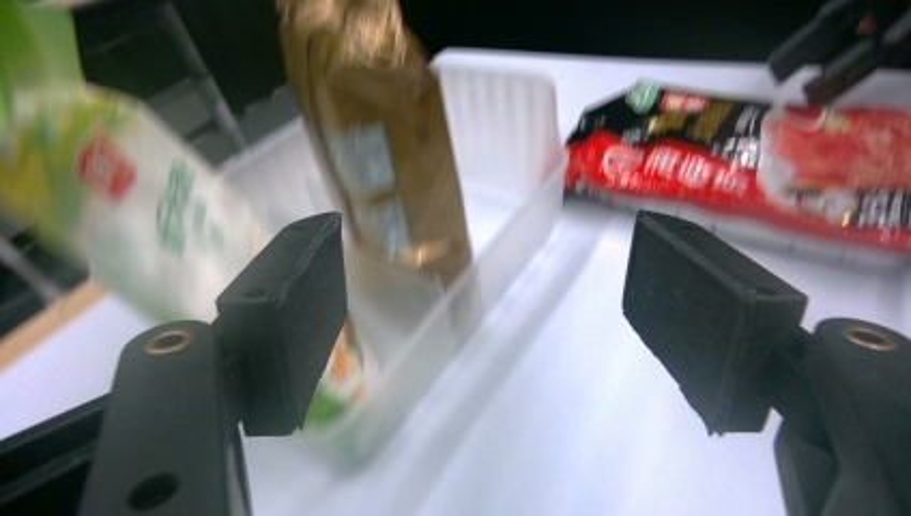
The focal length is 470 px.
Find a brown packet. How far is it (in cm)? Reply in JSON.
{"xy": [362, 80], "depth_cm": 16.6}
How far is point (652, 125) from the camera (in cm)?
32.7
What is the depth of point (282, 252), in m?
0.089
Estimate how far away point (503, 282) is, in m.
0.269
